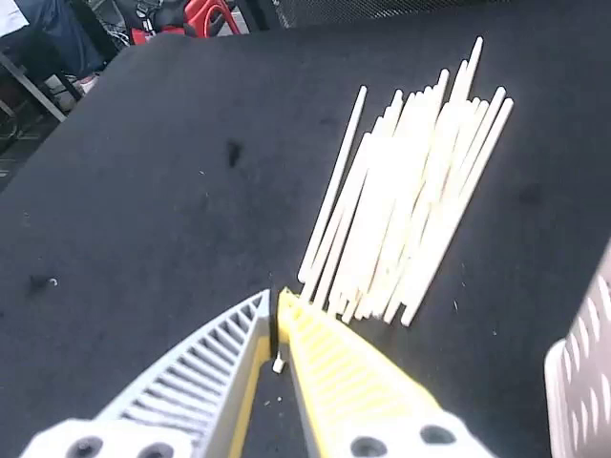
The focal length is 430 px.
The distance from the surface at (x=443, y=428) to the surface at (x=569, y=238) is 9 in.
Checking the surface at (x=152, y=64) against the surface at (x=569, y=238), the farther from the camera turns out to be the surface at (x=152, y=64).
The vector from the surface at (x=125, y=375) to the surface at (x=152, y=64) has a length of 14 in.
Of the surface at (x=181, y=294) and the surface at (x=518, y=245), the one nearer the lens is the surface at (x=518, y=245).
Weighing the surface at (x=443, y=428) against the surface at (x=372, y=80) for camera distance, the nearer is the surface at (x=443, y=428).
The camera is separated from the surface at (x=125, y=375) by 11 in.
